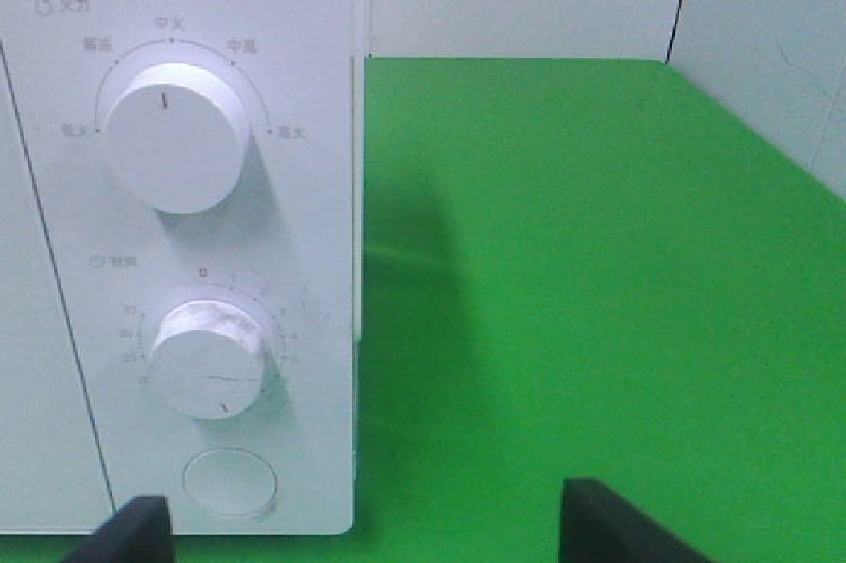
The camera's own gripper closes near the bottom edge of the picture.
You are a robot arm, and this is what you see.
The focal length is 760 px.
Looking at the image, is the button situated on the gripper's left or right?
left
